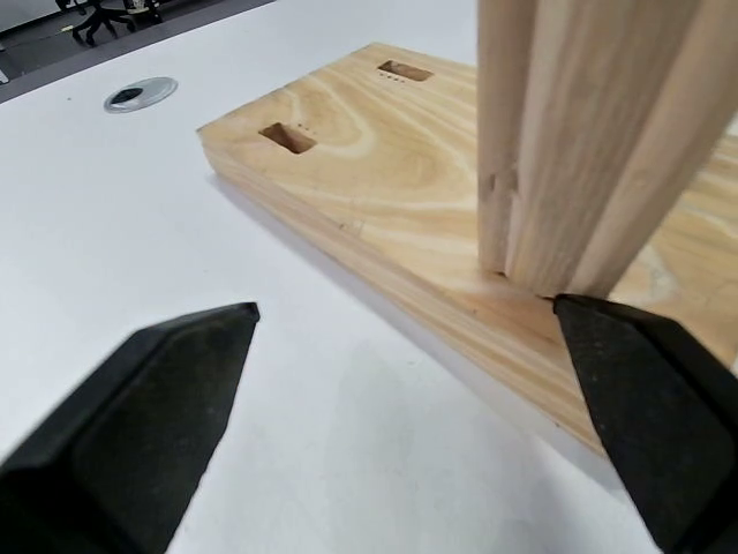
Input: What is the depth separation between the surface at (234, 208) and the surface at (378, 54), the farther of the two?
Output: Approx. 4.3 centimetres.
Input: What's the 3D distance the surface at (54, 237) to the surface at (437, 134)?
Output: Approx. 22.3 centimetres.
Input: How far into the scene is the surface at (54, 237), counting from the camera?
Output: Approx. 19.9 centimetres.
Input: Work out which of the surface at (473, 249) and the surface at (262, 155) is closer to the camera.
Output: The surface at (473, 249).
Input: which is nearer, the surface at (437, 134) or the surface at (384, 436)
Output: The surface at (384, 436).
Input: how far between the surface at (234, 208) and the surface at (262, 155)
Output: Approx. 3.7 centimetres.
